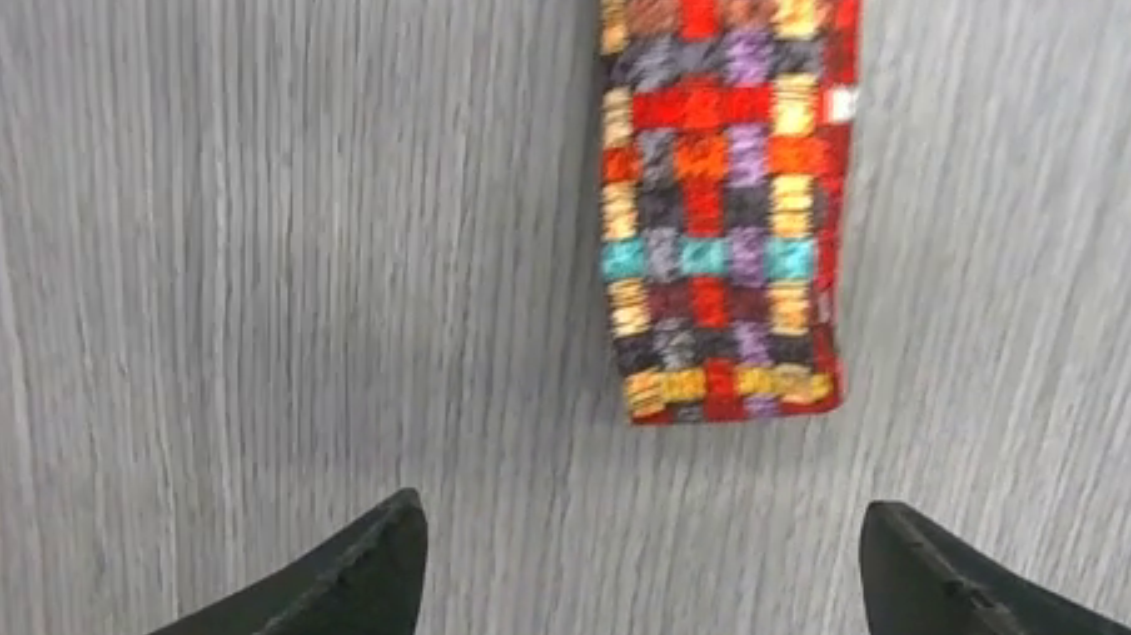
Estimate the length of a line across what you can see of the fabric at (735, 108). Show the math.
Actual size ≈ 3.7 cm
Edge pixels: (604, 105), (854, 111)
Size in pixels = sqrt((854 - 604)^2 + (111 - 105)^2) = 250 px
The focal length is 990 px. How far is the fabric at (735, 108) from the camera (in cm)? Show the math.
Distance from the camera = focal length * actual size / size in pixels = 990 * 3.7 / 250 = 14.7 cm
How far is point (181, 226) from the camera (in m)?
0.166
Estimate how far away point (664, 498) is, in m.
0.186
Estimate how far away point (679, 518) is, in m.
0.188
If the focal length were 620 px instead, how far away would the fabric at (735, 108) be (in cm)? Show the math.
Distance from the camera = focal length * actual size / size in pixels = 620 * 3.7 / 250 = 9.2 cm
